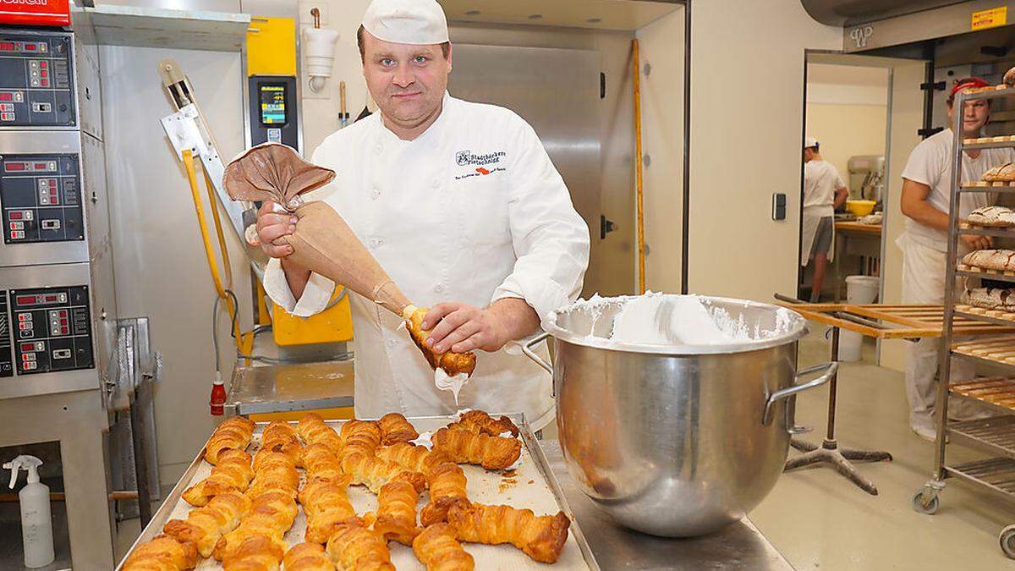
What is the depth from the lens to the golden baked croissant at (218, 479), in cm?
114.6
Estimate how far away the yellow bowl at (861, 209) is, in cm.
852.3
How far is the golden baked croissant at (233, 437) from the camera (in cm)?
131.5
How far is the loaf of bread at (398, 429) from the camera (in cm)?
135.8
